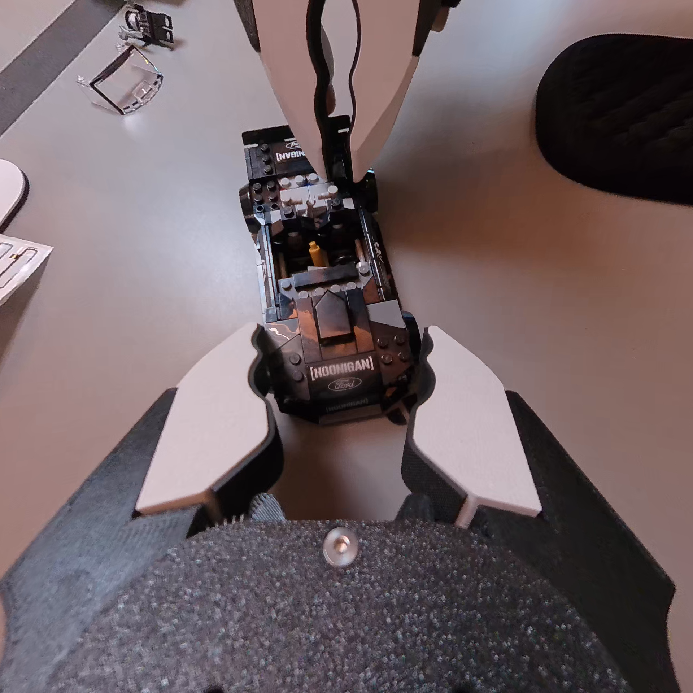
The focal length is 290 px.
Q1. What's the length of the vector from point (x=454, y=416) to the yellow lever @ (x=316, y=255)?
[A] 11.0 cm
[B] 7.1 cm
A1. [A] 11.0 cm

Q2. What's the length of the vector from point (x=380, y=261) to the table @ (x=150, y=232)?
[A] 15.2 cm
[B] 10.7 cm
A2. [A] 15.2 cm

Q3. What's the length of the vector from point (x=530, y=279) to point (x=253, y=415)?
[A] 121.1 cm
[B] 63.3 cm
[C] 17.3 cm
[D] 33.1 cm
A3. [C] 17.3 cm

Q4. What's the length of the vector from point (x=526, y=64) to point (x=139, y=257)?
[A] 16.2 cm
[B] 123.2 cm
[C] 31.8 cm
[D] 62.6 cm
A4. [C] 31.8 cm

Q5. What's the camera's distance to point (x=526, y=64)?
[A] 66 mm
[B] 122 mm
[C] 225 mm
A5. [C] 225 mm

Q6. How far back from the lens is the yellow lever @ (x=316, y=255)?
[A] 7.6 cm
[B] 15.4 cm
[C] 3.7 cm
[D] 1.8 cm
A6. [B] 15.4 cm

